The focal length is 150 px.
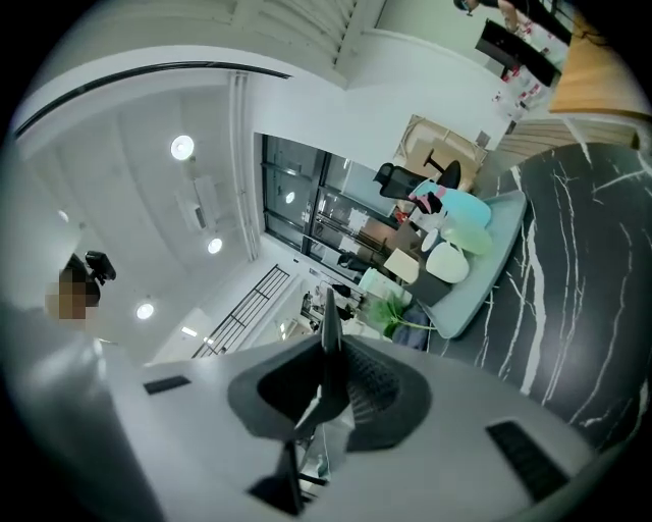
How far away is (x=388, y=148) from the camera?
215.3 cm

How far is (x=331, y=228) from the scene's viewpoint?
4.197 m

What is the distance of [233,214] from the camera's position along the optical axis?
174.38 inches

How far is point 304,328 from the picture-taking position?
509.9 cm

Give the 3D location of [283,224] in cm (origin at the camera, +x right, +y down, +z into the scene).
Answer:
(-153.6, -114.7, 490.4)

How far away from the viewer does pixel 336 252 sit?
14.963ft

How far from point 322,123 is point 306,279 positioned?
4.581 m

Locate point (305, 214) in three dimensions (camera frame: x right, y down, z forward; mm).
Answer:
(-716, -1284, 4271)

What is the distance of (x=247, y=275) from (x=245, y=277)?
107mm

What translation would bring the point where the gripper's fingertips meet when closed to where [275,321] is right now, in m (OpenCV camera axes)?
(-1.823, 2.035, 4.689)

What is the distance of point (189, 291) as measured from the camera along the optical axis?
3754mm

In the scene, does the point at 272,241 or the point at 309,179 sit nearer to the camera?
the point at 309,179

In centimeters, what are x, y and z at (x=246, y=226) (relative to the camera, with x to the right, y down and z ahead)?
(-274.4, -106.4, 460.0)

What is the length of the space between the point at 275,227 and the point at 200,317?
4.013 meters

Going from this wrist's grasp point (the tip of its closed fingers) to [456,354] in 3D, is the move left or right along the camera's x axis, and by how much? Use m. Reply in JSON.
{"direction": "right", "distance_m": 0.234}

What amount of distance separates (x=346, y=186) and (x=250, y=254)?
415.7 centimetres

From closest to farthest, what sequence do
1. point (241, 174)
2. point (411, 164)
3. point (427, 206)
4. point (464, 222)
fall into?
point (464, 222) < point (427, 206) < point (411, 164) < point (241, 174)

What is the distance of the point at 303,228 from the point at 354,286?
2.446m

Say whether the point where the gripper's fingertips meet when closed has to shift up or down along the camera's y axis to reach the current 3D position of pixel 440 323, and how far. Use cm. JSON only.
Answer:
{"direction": "down", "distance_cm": 9.4}

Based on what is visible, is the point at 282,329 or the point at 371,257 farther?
the point at 282,329

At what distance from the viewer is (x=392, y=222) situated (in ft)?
10.881

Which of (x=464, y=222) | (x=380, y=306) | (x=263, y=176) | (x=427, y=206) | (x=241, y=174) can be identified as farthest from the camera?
(x=263, y=176)

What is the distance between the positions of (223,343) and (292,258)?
3549 millimetres

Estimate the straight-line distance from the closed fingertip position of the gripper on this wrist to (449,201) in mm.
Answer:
404

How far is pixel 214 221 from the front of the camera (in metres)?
3.827

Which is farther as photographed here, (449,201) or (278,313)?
(278,313)

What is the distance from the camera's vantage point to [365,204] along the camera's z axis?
338.9 cm
